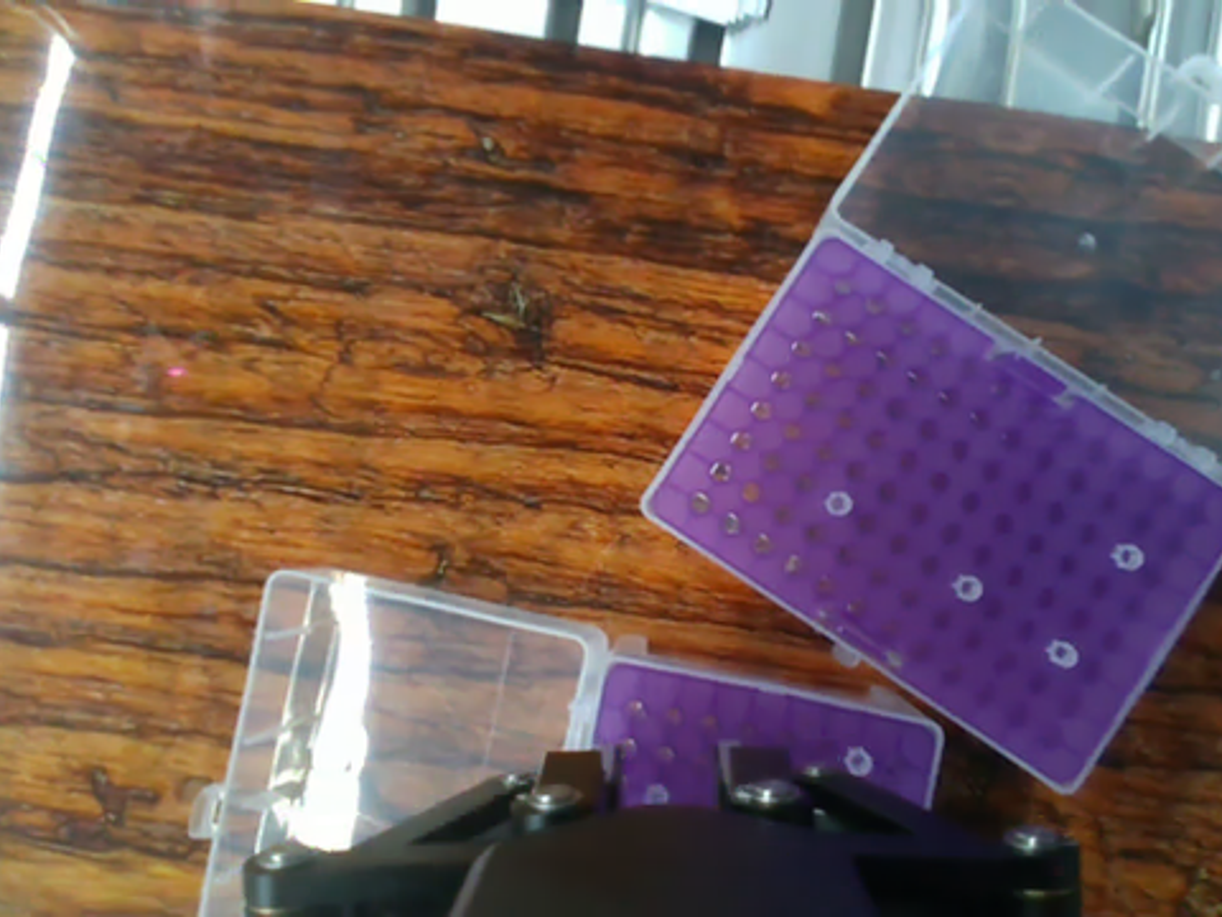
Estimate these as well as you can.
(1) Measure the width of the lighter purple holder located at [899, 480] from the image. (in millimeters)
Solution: 80 millimeters
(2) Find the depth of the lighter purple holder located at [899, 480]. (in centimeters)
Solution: 27.1 centimeters.
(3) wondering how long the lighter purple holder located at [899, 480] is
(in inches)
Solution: Estimated 4.8 inches.
